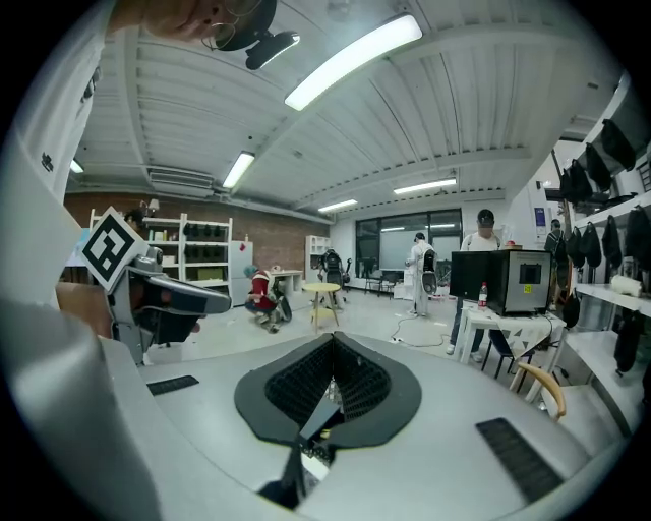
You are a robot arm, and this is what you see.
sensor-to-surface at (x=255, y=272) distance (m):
2.4
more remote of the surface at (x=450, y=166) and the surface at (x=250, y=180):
surface at (x=250, y=180)
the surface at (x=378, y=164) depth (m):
2.5
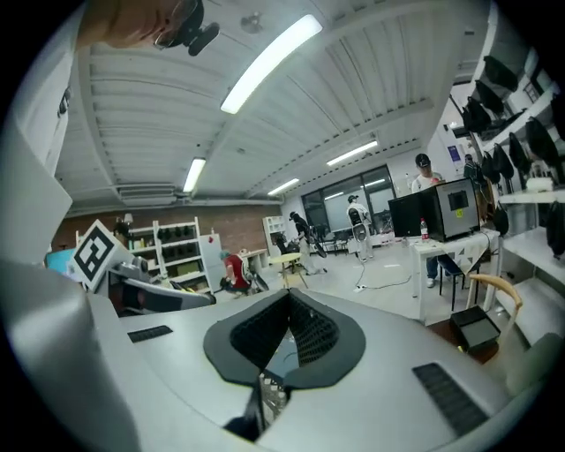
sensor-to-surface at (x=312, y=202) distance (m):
5.2
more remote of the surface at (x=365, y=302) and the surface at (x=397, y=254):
surface at (x=397, y=254)
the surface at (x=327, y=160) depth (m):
3.5
